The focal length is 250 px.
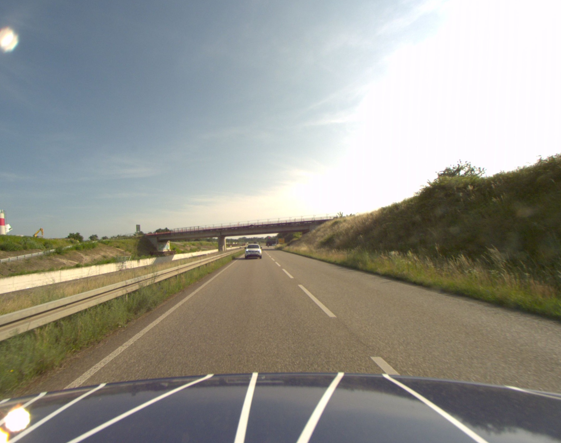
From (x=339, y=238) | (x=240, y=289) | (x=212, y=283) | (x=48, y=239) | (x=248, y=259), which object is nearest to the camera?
(x=240, y=289)

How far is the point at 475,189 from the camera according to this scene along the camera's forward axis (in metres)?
19.5

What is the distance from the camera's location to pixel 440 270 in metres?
11.9

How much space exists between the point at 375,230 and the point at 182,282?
2333 cm

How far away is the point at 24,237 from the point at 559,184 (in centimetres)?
8751

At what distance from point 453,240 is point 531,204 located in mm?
3277

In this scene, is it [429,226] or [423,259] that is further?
[429,226]

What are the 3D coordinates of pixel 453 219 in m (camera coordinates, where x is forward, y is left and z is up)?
(17.87, -11.15, 0.05)

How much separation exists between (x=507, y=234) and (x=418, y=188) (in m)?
12.9

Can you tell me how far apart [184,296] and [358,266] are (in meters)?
10.2

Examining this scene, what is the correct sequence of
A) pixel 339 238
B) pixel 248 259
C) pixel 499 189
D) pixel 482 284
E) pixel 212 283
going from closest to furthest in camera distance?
1. pixel 482 284
2. pixel 212 283
3. pixel 499 189
4. pixel 248 259
5. pixel 339 238

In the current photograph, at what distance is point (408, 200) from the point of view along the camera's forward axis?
28375 millimetres

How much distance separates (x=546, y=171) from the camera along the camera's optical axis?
14315mm

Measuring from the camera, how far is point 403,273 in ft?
35.2

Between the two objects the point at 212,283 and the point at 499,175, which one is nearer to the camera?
the point at 212,283

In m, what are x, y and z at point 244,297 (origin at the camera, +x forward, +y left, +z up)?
(7.71, 1.18, -2.39)

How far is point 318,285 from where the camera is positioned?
10.1 meters

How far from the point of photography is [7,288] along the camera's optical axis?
27549 mm

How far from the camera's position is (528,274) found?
9.27 metres

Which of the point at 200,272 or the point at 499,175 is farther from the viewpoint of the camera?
the point at 499,175

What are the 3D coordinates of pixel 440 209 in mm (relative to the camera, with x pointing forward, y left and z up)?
(19199, -11029, 711)

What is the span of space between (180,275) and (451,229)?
1602cm

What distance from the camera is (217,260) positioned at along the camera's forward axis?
19.2 meters
